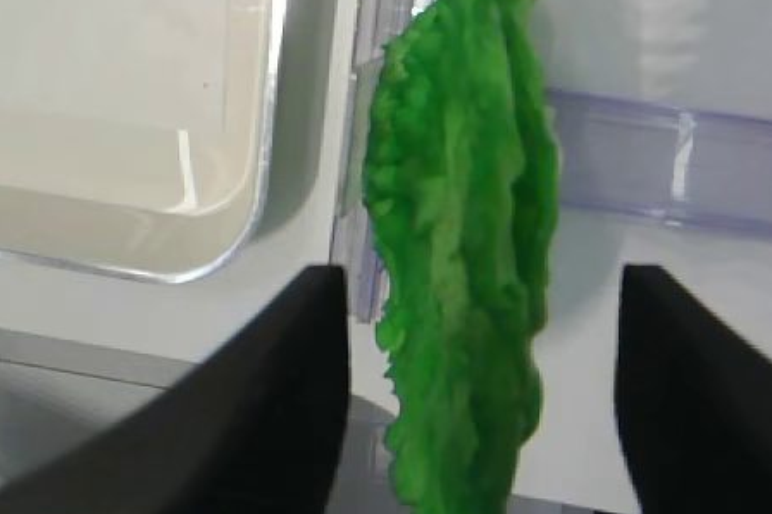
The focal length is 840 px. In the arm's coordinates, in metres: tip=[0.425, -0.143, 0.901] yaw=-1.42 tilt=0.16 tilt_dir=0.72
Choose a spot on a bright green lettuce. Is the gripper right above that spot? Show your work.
Bright green lettuce: pixel (452, 263)
Where the gripper would land: (497, 235)
Gap right in the picture ~ -0.009 m
Gap up in the picture ~ -0.007 m
Picture right, in the arm's axes = (cos(yaw), sin(yaw)) = (cos(-1.42), sin(-1.42)) = (0.150, -0.989)
Picture up, in the arm's axes = (-sin(yaw), cos(yaw)) = (0.989, 0.150)
Move = gap right * picture right + gap up * picture up = -0.009 * (0.150, -0.989) + (-0.007) * (0.989, 0.150) = (-0.008, 0.008) m
New position = tip + move = (0.425, -0.143) + (-0.008, 0.008) = (0.417, -0.135) m
Distance to move = sqrt((-0.008)**2 + 0.008**2) = 0.011 m
Lined up (within 0.02 m)? 0.011 < 0.02, so yes
